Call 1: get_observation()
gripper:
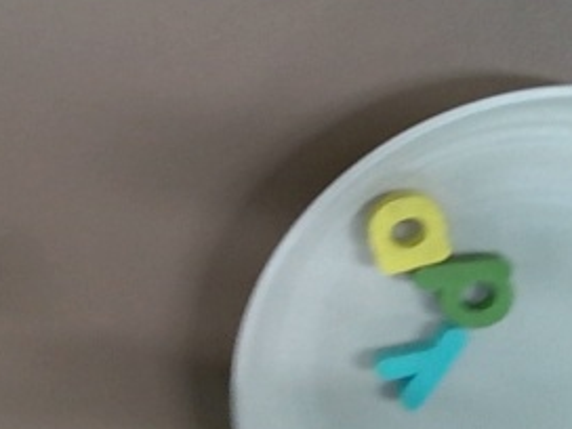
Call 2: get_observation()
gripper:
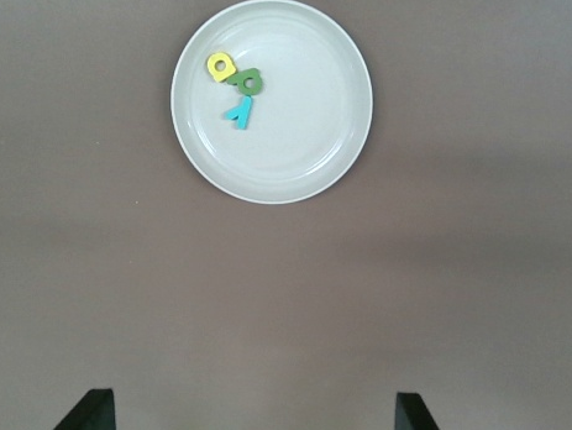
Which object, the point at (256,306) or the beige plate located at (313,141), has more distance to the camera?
point at (256,306)
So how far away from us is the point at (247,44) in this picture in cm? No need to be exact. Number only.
47
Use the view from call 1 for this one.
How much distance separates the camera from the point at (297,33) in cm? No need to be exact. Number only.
26
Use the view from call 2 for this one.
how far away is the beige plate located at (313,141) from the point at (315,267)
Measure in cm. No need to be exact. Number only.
15
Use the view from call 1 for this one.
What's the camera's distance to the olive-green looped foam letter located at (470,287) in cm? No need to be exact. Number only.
29
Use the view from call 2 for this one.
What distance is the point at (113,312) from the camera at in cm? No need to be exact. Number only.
58
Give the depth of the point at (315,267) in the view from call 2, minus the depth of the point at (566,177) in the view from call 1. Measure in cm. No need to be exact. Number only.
28
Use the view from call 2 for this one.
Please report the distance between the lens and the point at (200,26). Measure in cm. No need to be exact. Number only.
47
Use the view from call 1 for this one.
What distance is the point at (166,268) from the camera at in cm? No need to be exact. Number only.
28
